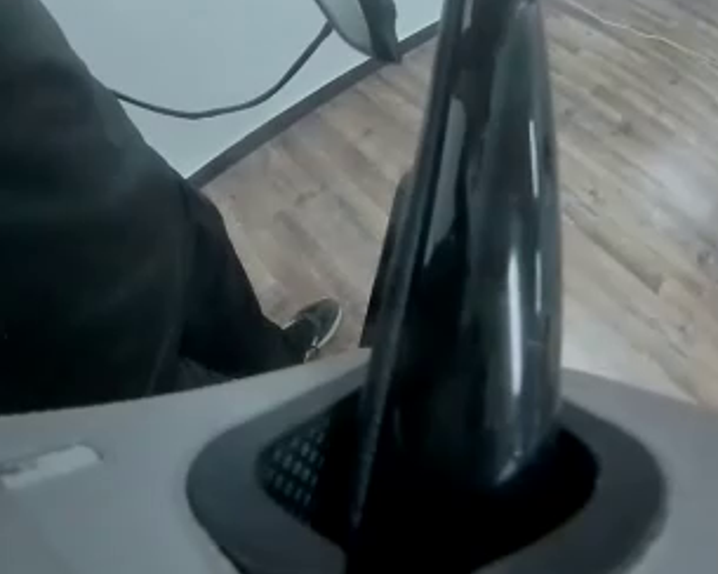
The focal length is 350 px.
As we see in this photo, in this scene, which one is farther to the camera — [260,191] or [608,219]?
[260,191]

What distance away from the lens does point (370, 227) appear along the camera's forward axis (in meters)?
1.08

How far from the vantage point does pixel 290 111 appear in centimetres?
118.9

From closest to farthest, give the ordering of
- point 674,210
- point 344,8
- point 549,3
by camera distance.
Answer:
point 344,8
point 674,210
point 549,3

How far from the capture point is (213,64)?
89.2cm

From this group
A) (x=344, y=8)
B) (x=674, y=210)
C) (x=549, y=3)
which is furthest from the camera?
(x=549, y=3)

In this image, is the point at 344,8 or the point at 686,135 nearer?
the point at 344,8

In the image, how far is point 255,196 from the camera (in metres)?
1.19

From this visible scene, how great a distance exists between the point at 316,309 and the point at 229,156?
620mm

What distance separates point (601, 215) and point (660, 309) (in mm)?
344

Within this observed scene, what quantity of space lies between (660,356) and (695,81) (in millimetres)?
1286

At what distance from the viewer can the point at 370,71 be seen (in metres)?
1.24

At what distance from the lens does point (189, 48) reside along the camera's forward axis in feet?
2.67

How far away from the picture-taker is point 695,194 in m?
0.88

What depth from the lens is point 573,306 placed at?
90.9 centimetres

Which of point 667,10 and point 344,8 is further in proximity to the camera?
point 667,10

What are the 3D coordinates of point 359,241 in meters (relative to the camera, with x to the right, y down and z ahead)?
(-0.002, -0.134, 1.081)

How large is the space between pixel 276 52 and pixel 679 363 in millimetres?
1539

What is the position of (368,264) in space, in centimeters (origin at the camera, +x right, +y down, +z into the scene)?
(2.6, -6.3, 105.8)

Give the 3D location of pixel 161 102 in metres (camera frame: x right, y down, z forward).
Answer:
(-0.594, -0.483, 0.905)

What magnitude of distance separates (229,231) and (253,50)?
57.5 cm

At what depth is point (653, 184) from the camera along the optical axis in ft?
3.03

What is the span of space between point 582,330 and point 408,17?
1278 millimetres
